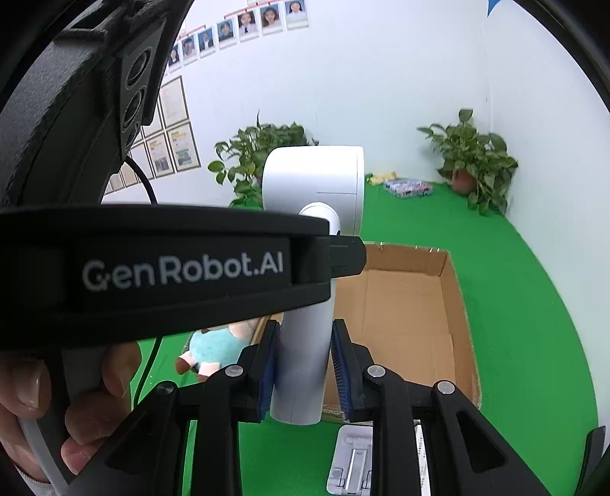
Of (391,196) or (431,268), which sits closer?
(431,268)

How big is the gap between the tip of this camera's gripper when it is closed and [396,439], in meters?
0.086

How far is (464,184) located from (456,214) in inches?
7.28

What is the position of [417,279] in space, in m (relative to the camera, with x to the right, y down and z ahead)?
(0.259, 0.043, 0.484)

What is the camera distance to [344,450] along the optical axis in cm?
24.8

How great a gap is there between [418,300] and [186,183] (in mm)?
1585

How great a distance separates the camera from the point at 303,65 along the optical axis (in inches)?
31.04

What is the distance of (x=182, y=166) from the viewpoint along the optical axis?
1.359 meters

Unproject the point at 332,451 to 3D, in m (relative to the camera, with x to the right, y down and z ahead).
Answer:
(0.043, 0.280, 0.256)

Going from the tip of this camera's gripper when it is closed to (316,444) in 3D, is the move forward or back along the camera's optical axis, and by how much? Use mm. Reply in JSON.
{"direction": "forward", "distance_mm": 139}

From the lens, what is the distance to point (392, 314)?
428mm

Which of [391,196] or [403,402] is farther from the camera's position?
[391,196]

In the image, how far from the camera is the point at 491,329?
0.356m

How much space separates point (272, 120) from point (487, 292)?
3.740ft

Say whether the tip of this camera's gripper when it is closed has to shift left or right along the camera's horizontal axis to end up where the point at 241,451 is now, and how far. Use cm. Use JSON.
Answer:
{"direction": "left", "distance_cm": 9.7}

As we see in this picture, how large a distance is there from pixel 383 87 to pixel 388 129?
20.2 centimetres

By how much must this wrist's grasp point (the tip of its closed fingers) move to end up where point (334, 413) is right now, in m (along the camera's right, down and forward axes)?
(0.043, 0.178, 0.147)

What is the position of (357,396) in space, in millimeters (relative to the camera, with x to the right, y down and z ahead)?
(20, 49, 72)

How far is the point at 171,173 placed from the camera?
4.645ft

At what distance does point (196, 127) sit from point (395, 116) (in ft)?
3.640

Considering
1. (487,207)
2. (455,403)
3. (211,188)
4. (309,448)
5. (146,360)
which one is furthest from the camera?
(211,188)

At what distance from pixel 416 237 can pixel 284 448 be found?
627 millimetres

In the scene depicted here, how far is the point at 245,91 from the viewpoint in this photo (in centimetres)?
93.3

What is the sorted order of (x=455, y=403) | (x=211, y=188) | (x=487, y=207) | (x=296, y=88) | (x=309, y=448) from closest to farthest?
(x=455, y=403)
(x=309, y=448)
(x=487, y=207)
(x=296, y=88)
(x=211, y=188)

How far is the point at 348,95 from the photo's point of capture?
839 mm

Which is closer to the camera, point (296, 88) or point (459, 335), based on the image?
point (459, 335)

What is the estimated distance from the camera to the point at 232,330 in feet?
1.213
